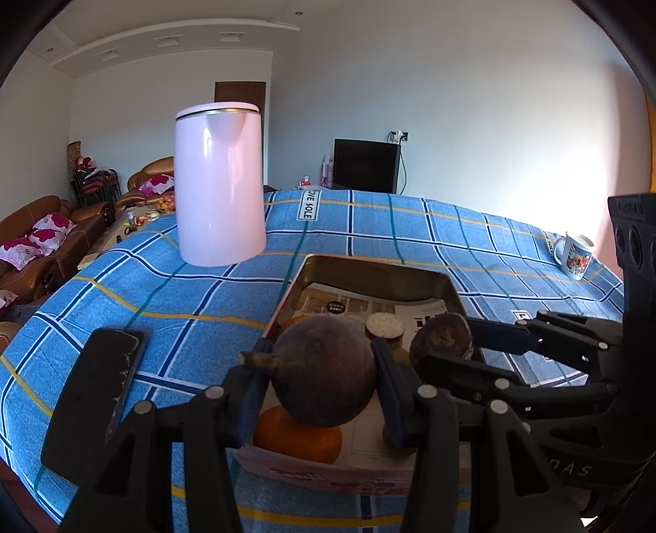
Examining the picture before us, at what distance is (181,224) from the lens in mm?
295

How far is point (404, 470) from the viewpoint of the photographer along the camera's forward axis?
0.079 metres

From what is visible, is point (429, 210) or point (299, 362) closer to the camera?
point (299, 362)

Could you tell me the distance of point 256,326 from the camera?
21.9cm

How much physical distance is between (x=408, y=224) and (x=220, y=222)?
328 millimetres

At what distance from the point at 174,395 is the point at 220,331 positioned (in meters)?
0.075

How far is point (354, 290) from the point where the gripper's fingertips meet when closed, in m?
0.145

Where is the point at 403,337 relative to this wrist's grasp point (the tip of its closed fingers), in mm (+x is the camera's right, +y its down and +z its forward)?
(76, 17, 86)

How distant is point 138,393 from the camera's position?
0.461ft

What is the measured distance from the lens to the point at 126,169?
9.017 ft

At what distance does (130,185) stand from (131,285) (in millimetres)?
3726

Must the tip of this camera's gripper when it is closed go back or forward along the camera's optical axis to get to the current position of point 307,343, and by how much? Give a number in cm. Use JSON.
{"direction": "back", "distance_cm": 3.7}

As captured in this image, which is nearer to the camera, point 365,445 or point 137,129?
point 365,445

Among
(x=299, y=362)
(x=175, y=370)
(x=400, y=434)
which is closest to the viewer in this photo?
(x=400, y=434)

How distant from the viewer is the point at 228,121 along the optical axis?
9.24 inches

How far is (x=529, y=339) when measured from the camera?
10.7 centimetres

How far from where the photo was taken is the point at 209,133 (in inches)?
9.24

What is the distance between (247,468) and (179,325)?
0.499ft

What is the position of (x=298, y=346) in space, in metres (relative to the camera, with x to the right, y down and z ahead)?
(-0.009, 0.025, 0.094)

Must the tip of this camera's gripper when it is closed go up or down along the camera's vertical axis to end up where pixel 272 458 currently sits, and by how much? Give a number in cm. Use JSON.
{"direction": "down", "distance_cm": 4.1}

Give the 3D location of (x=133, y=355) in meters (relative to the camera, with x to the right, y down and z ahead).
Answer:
(-0.157, 0.063, 0.161)

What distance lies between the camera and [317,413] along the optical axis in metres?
0.086

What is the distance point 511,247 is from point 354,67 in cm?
229.0

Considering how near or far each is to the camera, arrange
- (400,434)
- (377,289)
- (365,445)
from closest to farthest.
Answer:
(400,434), (365,445), (377,289)

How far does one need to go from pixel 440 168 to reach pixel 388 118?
0.643 metres

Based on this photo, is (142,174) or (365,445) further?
(142,174)

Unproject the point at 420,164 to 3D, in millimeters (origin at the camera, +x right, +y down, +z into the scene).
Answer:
(694, -808, 1516)
